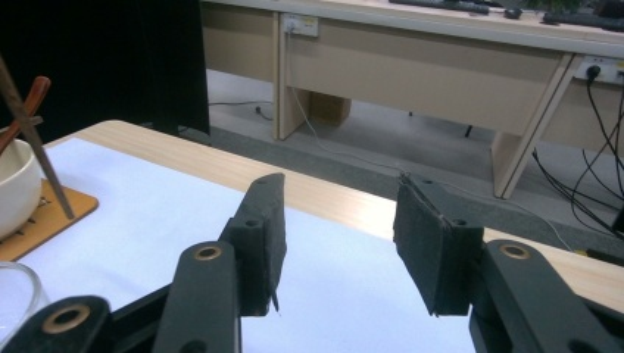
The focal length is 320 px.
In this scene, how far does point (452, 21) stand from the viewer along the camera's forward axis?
4.047ft

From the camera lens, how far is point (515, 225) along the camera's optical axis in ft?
4.531

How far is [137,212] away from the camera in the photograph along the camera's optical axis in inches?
13.54

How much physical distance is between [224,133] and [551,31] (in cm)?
160.9

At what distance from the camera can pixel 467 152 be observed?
75.37 inches

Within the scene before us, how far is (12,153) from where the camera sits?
1.049 feet

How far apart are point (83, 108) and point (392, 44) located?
133.1 cm

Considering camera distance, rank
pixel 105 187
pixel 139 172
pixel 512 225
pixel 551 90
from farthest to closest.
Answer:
pixel 512 225 → pixel 551 90 → pixel 139 172 → pixel 105 187

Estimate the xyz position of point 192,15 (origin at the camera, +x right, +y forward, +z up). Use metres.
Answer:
(-0.473, 1.255, 0.638)

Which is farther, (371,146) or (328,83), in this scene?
(371,146)

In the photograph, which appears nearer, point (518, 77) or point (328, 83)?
point (518, 77)

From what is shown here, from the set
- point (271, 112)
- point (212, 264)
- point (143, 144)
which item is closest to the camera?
point (212, 264)

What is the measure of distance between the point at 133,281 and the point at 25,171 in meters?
0.138

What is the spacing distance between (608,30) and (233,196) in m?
1.527

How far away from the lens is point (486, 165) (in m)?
1.796

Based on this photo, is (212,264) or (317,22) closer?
(212,264)

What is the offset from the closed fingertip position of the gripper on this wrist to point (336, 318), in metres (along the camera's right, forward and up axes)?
(0.011, 0.142, -0.106)

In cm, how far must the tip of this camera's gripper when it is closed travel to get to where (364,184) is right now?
147.7

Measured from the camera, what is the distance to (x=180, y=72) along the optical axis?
142.3 centimetres

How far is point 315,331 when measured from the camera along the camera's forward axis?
0.802ft

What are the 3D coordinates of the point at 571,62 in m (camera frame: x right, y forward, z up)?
(0.945, 1.155, 0.417)

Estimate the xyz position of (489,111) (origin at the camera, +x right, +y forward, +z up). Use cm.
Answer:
(76.3, 137.0, 28.4)

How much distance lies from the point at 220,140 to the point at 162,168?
1.471 metres

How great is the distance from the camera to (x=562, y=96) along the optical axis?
4.021ft

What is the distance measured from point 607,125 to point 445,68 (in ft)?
2.074

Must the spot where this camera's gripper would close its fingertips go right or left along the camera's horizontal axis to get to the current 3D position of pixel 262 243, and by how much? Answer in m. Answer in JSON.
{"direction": "left", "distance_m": 0.020}

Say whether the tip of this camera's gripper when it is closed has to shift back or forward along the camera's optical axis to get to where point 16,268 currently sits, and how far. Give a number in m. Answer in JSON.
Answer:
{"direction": "forward", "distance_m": 0.066}
